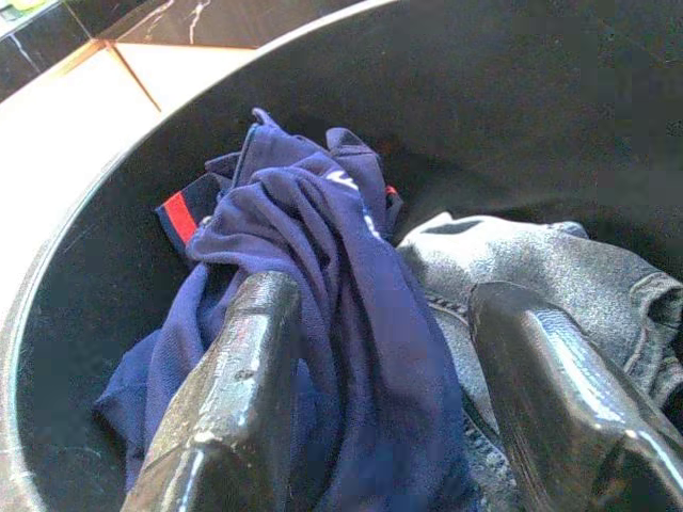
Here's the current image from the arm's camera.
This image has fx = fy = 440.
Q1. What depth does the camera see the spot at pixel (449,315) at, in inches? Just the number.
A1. 10.2

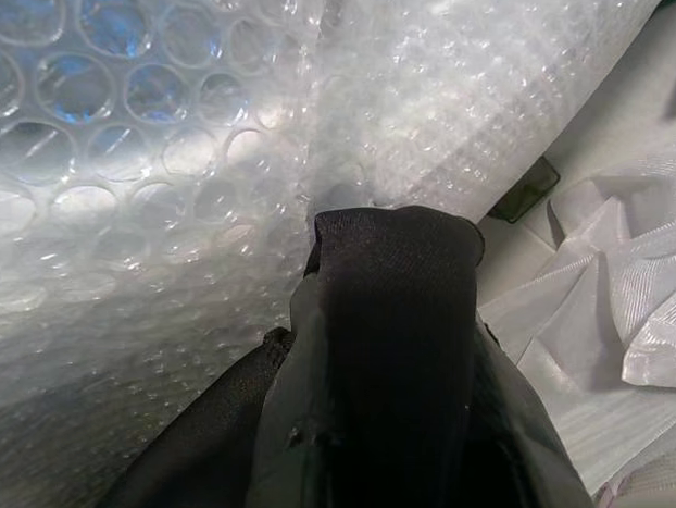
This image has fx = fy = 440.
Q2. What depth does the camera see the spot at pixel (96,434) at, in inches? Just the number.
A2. 5.9

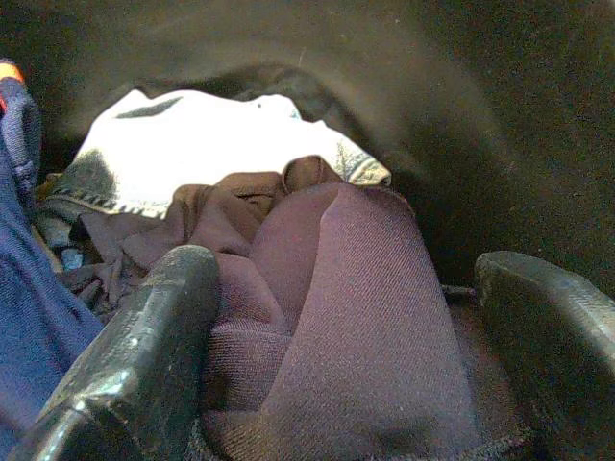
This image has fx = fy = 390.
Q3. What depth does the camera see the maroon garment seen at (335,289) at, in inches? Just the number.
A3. 3.4

